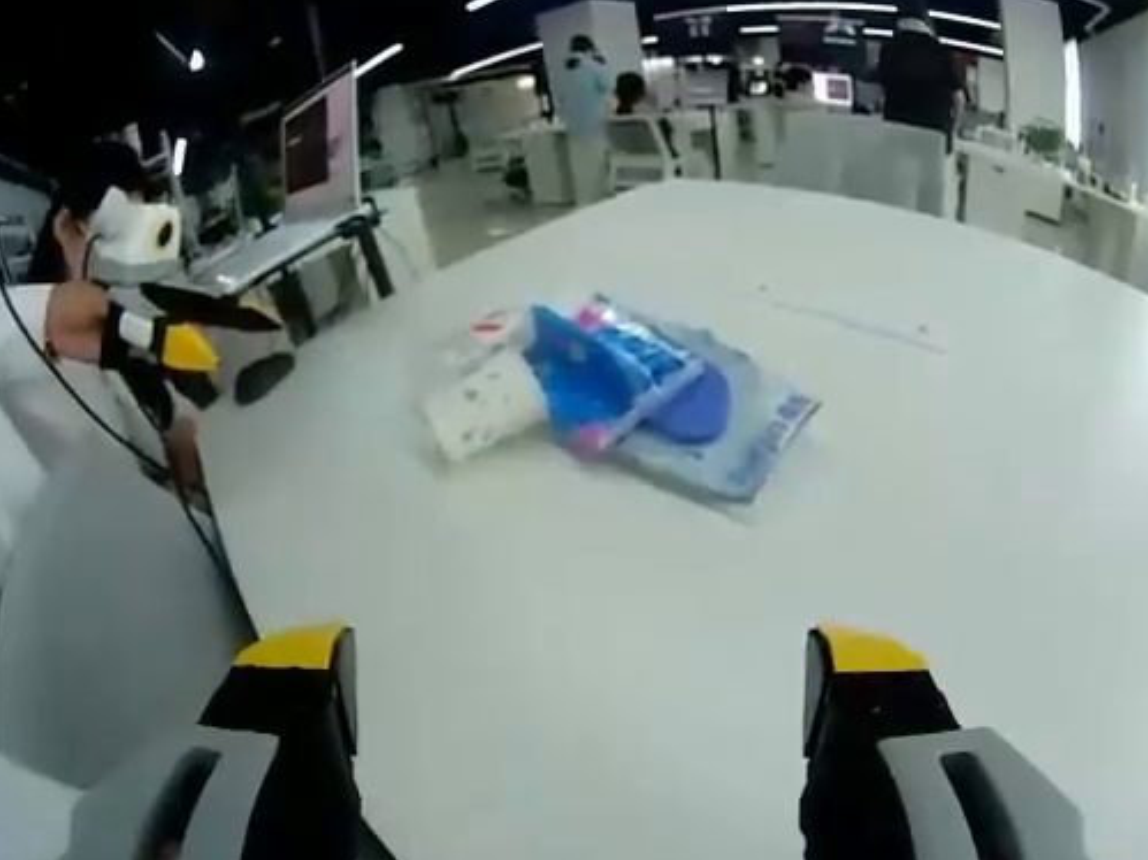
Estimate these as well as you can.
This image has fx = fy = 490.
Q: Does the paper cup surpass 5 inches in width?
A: No.
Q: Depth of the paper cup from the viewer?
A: Around 13.7 inches.
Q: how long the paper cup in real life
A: Around 3.2 inches.
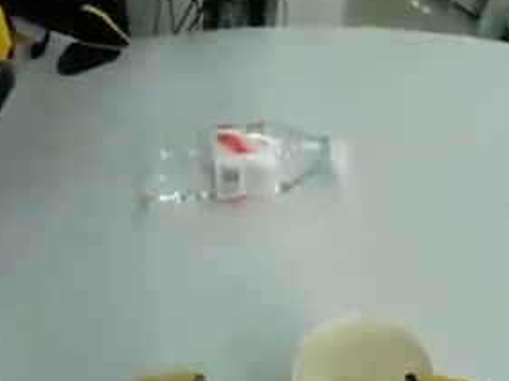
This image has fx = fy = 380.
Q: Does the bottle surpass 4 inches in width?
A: No.
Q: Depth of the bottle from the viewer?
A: Around 11.5 inches.
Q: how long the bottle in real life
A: Around 6.2 inches.
